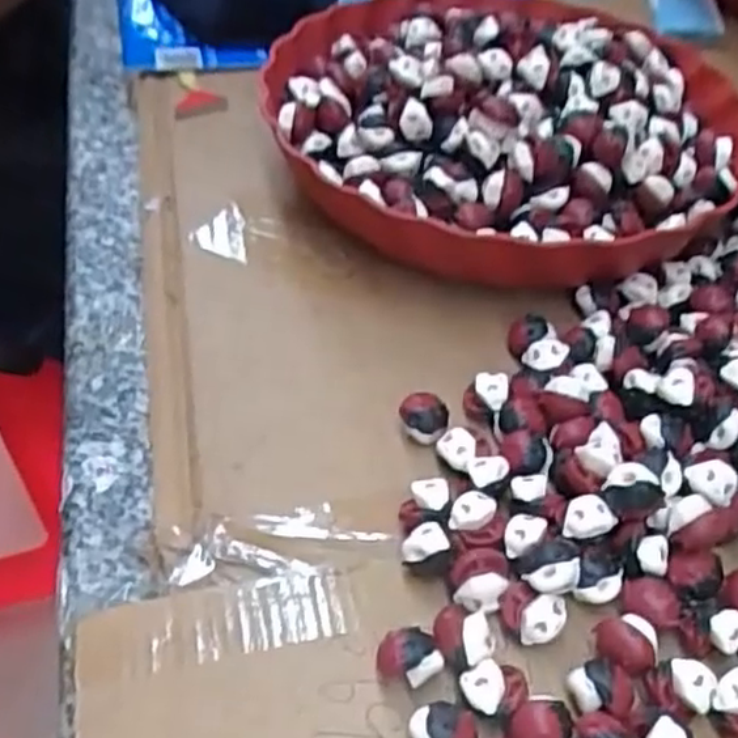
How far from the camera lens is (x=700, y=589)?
28.3cm

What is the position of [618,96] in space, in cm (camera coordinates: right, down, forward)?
(11.9, -13.0, 41.9)

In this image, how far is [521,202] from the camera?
1.295 feet

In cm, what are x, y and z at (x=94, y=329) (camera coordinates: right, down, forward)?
(-11.8, -1.7, 38.9)

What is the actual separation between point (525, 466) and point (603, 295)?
11.0cm

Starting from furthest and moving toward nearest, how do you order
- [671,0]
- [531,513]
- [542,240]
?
[671,0]
[542,240]
[531,513]

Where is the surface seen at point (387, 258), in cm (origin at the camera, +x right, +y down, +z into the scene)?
(0.9, -5.1, 40.9)

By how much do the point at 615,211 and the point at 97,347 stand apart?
0.774 ft

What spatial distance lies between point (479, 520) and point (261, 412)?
101mm

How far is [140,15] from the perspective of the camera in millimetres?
591

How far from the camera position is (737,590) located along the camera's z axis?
0.922ft

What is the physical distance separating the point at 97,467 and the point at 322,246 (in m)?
0.156

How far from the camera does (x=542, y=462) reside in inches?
12.68

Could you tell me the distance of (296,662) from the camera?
0.276 meters

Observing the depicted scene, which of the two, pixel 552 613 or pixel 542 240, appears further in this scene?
pixel 542 240

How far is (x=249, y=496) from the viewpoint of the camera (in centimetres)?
32.1

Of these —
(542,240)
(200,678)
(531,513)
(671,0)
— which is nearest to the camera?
(200,678)

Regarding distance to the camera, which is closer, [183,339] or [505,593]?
[505,593]

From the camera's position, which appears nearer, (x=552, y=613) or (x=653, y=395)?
(x=552, y=613)

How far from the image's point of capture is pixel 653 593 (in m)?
0.278

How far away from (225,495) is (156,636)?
59 millimetres

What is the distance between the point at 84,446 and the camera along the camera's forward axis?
1.120ft

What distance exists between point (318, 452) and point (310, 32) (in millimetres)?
250
